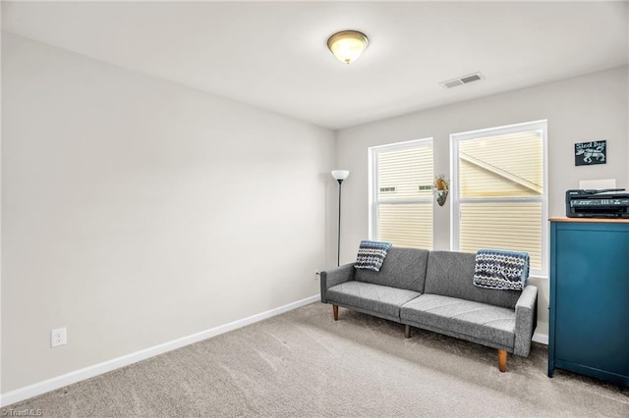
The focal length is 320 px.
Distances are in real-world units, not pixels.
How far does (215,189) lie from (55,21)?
175 centimetres

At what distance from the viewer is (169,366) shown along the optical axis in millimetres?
2652

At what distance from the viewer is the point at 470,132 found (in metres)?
3.56

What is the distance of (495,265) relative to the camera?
9.98 ft

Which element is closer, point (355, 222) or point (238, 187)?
point (238, 187)

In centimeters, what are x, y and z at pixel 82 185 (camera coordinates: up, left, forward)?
(18, 180, 247)

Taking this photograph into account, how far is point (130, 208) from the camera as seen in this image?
273cm

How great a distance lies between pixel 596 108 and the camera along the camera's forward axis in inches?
111

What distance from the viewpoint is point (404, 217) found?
13.8 ft

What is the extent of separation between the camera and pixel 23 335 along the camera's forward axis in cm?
221

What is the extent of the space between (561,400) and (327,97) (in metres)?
3.19

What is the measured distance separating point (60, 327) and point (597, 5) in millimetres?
4169

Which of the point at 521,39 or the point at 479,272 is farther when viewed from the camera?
the point at 479,272

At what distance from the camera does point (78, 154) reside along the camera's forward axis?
8.05 ft

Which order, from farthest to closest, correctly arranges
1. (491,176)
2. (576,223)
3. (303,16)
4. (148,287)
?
(491,176), (148,287), (576,223), (303,16)

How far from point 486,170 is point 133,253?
3.63 meters

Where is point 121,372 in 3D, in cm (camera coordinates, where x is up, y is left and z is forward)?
(-131, 154, 255)

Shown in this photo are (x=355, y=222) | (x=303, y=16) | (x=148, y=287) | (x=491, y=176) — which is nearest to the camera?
(x=303, y=16)

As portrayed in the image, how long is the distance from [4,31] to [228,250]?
7.86 feet

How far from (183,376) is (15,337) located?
115cm

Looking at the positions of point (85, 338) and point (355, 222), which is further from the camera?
point (355, 222)

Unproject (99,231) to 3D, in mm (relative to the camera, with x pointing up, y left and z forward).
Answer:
(-177, 1722, 2561)

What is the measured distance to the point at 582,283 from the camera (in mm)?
2371
